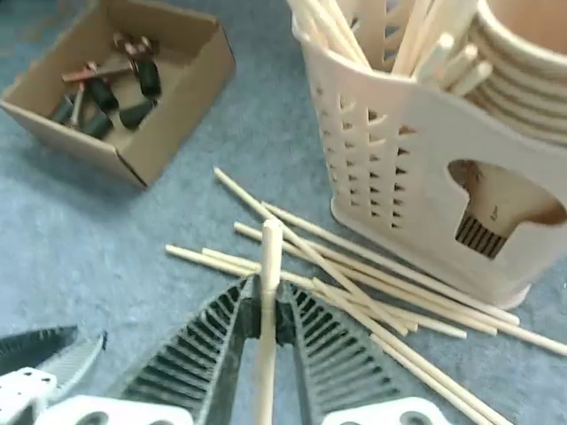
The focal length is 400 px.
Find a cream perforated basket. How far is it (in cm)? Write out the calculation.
Position in the image: (392, 132)
Edge pixels: (294, 34), (542, 270)
Size in pixels = sqrt((542 - 294)**2 + (270 - 34)**2) = 342 px
True size ~ 16.4 cm
Distance from the camera = focal length * true size / size in pixels = 400 * 16.4 / 342 = 19.2 cm
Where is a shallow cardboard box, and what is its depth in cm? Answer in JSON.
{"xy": [196, 61], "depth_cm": 33.9}
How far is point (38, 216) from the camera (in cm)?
35.3
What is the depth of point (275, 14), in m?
0.427
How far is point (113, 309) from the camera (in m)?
0.299
